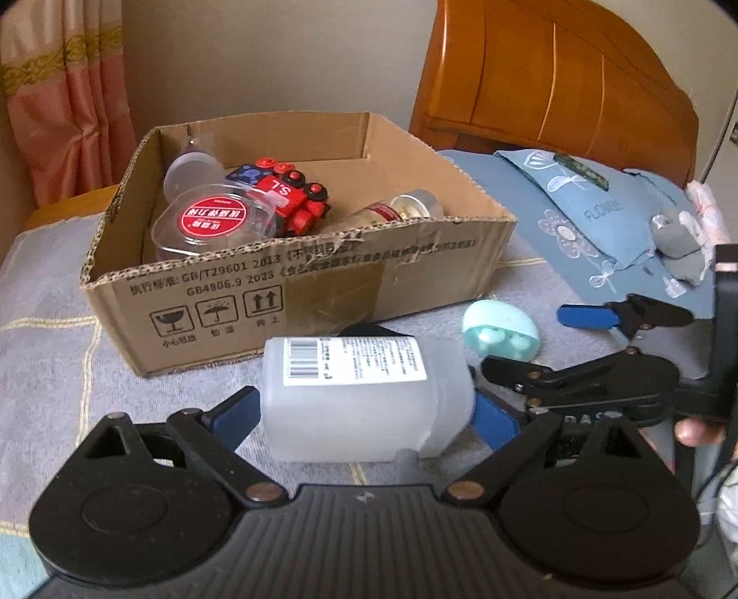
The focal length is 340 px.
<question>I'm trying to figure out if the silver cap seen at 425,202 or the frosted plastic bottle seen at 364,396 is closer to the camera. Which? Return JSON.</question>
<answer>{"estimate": "frosted plastic bottle"}</answer>
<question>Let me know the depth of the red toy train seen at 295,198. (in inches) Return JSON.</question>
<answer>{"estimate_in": 9}</answer>
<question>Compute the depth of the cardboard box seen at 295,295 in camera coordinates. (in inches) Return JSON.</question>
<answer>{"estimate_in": 7}</answer>
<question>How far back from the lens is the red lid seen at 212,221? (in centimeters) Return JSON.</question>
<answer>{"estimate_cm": 19}</answer>
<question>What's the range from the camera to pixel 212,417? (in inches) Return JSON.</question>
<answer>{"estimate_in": 4}</answer>
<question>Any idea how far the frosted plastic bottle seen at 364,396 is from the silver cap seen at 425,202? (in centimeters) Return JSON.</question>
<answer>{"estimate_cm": 16}</answer>
